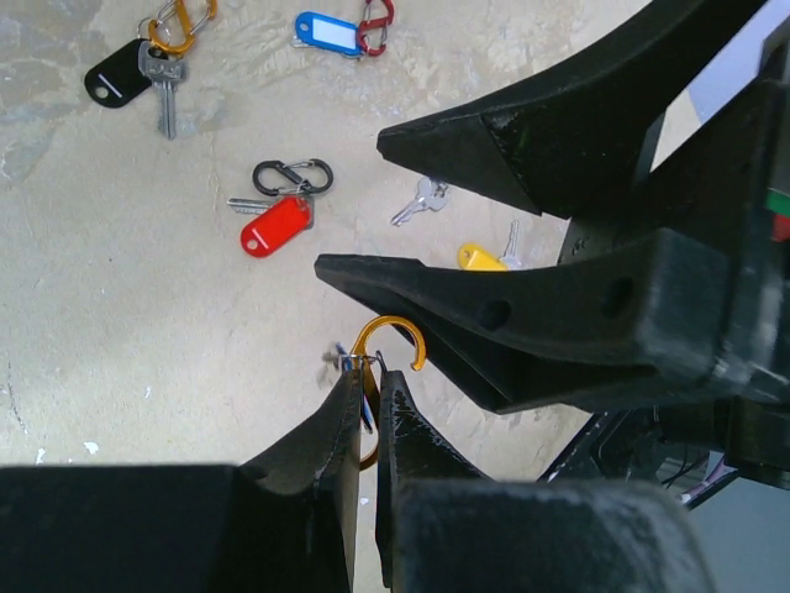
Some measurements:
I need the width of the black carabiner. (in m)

About 0.018 m.

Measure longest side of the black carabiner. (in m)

About 0.051 m.

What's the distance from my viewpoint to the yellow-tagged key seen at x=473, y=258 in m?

About 0.369 m.

